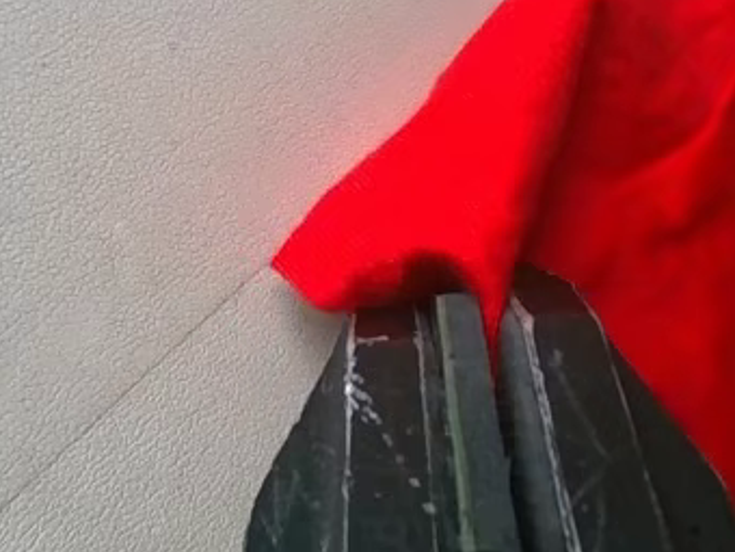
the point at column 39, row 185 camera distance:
9 cm
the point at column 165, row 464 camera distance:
9 cm
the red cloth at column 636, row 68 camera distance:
12 cm
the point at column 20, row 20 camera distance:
10 cm
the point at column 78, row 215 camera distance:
9 cm
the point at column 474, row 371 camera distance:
7 cm
